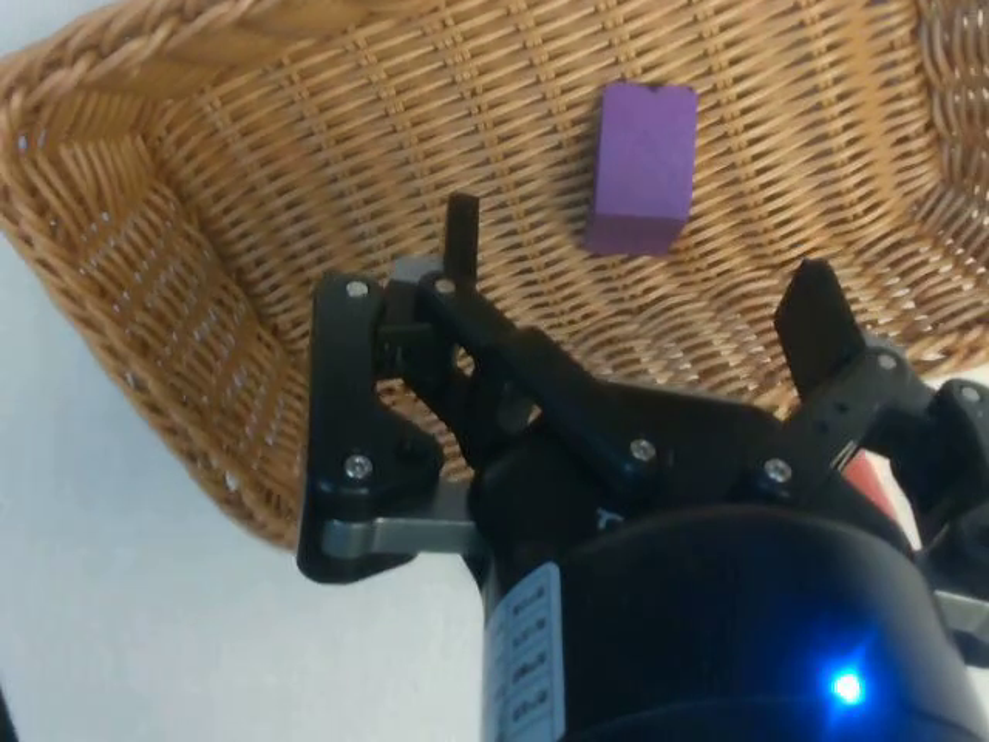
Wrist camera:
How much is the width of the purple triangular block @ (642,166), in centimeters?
About 3 centimeters.
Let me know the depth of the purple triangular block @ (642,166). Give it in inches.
About 11 inches.
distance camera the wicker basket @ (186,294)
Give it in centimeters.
About 32 centimeters.
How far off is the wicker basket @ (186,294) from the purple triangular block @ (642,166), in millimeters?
About 157 millimeters.
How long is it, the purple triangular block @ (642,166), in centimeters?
About 6 centimeters.
